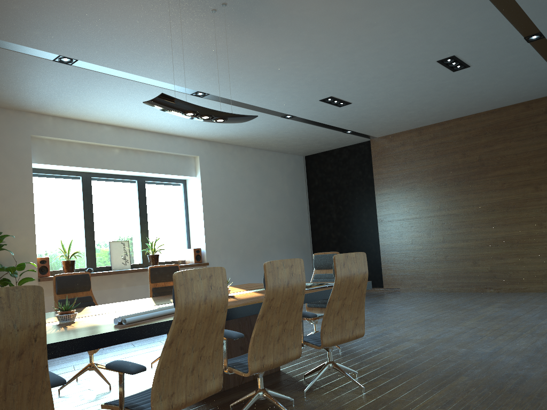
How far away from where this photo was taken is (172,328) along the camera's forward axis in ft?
7.70

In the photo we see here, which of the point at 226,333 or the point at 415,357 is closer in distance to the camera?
the point at 226,333

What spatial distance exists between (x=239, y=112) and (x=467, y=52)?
12.6 ft

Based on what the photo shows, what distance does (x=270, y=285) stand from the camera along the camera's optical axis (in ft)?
10.0

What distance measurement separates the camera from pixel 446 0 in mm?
5057

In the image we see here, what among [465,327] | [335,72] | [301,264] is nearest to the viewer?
[301,264]

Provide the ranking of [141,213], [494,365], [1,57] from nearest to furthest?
[494,365], [1,57], [141,213]

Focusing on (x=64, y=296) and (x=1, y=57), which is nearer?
(x=64, y=296)

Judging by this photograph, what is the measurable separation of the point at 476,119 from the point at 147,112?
6.62 meters

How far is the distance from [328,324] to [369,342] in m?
2.16

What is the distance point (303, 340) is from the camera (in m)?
3.83

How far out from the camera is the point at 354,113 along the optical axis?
9168 mm

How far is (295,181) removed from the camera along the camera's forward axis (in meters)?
12.6

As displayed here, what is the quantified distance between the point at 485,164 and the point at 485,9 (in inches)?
195

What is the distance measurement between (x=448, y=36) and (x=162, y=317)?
5058 mm

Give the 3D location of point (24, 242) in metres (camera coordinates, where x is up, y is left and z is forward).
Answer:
(-0.25, 3.87, 7.36)

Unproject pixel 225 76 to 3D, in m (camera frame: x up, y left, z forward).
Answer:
(2.14, 0.69, 6.71)

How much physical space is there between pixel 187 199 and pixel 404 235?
5010 millimetres

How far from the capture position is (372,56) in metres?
6.41

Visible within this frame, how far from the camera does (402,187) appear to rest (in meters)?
11.0

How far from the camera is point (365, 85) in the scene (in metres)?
7.58

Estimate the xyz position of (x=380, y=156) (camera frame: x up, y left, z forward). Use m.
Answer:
(1.69, -2.56, 11.32)

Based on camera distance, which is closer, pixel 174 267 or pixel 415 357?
pixel 415 357
